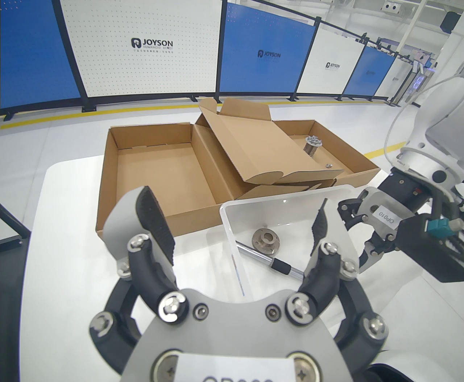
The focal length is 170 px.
Does the flange measure less than 3 centimeters from side to side? Return a boolean. False
So how far away from us is the bin in this picture (cm)? Just the number. 30.5
Estimate the distance from the camera to the flange. Give it in cm. Just the number. 34.7
